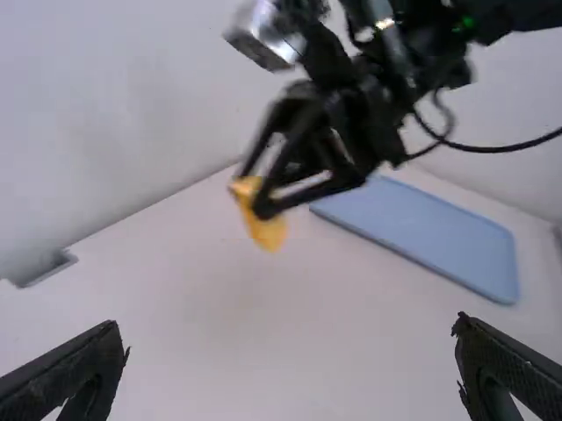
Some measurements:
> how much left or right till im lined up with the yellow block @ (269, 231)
1.4 centimeters left.
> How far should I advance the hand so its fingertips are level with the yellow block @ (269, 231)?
14.6 centimeters.
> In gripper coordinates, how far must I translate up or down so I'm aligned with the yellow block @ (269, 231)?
4.8 centimeters down.
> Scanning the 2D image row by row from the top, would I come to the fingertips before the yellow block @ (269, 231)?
No.
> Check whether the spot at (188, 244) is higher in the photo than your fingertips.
Yes.
